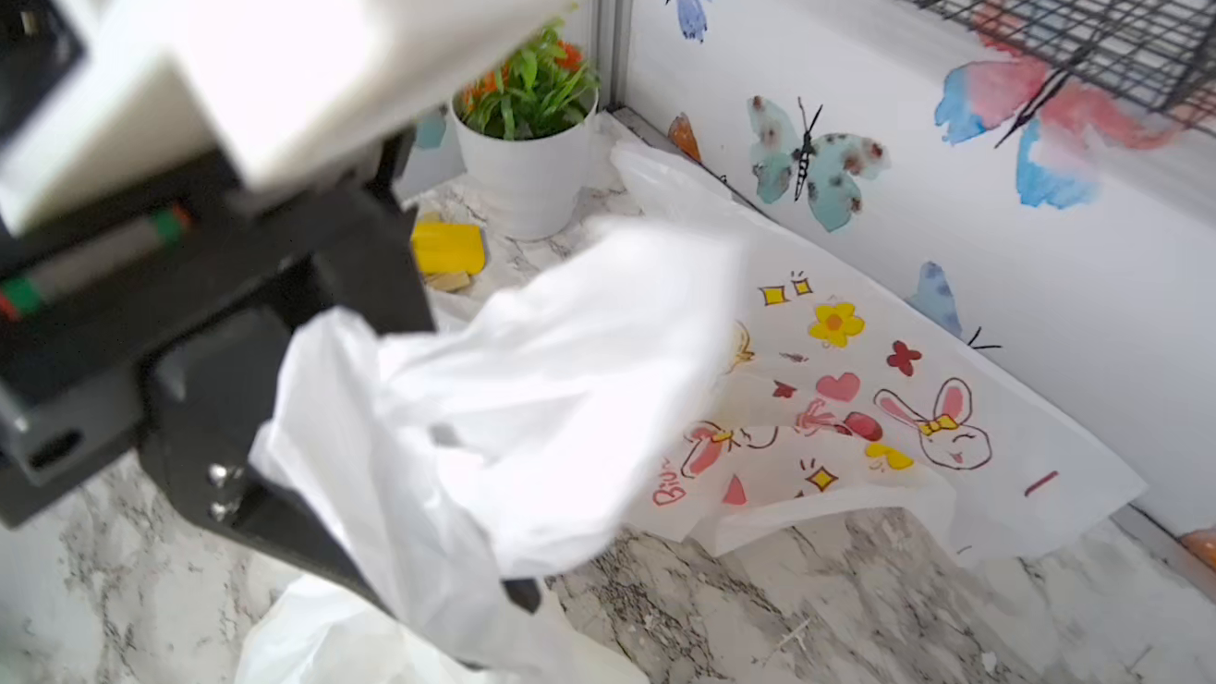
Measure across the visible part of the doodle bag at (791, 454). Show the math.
Physical span ~ 22.2 cm
Opposite edges: (733, 547), (894, 294)
Span in the image = sqrt((894 - 733)**2 + (547 - 294)**2) = 300 px
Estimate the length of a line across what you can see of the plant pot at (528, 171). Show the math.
Physical span ~ 10.9 cm
Opposite edges: (467, 171), (589, 167)
Span in the image = sqrt((589 - 467)**2 + (171 - 167)**2) = 122 px
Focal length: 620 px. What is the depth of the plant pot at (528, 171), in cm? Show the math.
Distance = focal length * physical span / span in the image = 620 * 10.9 / 122 = 55.4 cm
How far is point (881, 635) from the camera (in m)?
0.39
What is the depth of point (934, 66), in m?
0.44
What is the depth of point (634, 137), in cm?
68.8
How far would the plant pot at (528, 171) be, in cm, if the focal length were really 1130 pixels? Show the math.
Distance = focal length * physical span / span in the image = 1130 * 10.9 / 122 = 101.0 cm
